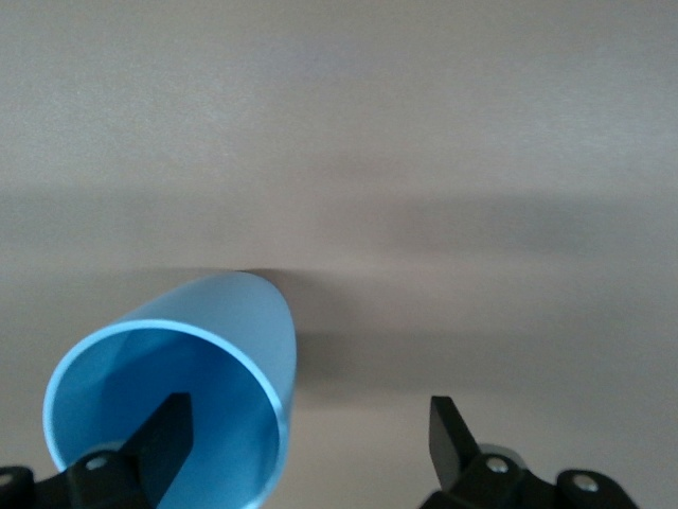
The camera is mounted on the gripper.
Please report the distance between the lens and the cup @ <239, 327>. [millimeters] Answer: Roughly 139 mm.
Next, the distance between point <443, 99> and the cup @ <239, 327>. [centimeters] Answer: Roughly 15.2 cm.
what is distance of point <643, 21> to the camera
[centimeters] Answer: Roughly 20.1 cm.
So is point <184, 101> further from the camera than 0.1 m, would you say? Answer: Yes.
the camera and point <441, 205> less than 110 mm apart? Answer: No.
